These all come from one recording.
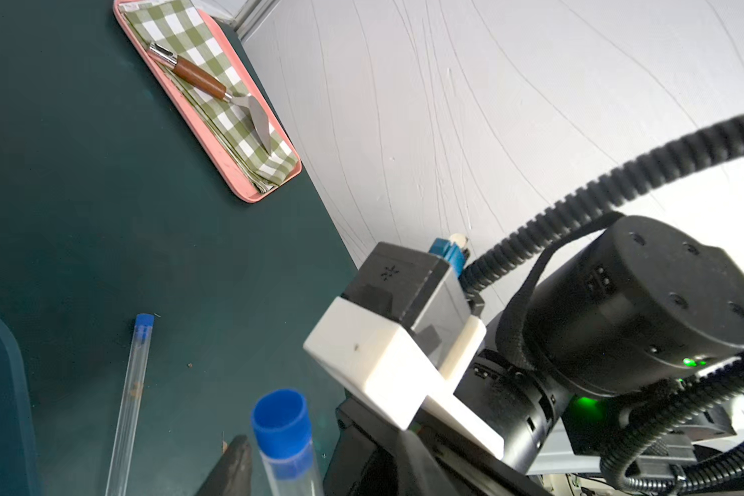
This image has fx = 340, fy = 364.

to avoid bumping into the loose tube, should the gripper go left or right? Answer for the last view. right
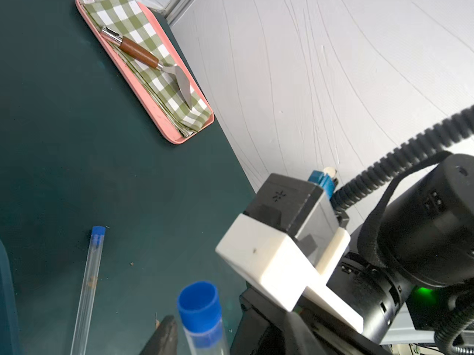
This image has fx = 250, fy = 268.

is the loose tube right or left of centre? left
